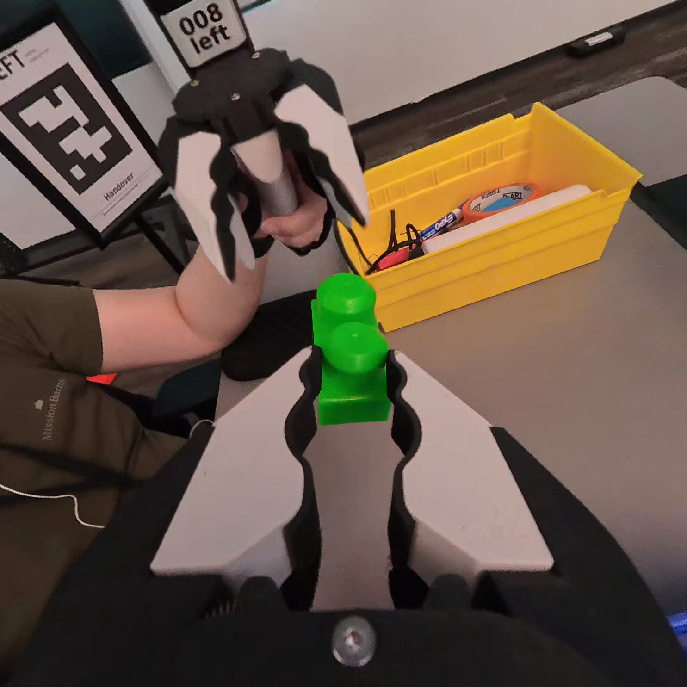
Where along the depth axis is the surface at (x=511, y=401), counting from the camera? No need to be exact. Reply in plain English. The estimated depth of the surface at (x=511, y=401) from the camera is 36cm.
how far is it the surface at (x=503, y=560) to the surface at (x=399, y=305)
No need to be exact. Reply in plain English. The distance of the surface at (x=503, y=560) from the surface at (x=399, y=305) is about 38cm.
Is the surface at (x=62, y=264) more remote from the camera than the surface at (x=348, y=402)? Yes.
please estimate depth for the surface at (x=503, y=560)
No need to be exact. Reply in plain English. The distance between the camera and the surface at (x=503, y=560) comes out to 6cm.
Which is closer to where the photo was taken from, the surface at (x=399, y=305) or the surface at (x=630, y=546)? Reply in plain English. The surface at (x=399, y=305) and the surface at (x=630, y=546) differ in depth, and the closer of them is the surface at (x=630, y=546).
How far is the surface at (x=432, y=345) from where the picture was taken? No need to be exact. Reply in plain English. The surface at (x=432, y=345) has a depth from the camera of 43cm.
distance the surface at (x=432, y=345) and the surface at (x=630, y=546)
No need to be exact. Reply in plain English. The surface at (x=432, y=345) and the surface at (x=630, y=546) are 26cm apart.
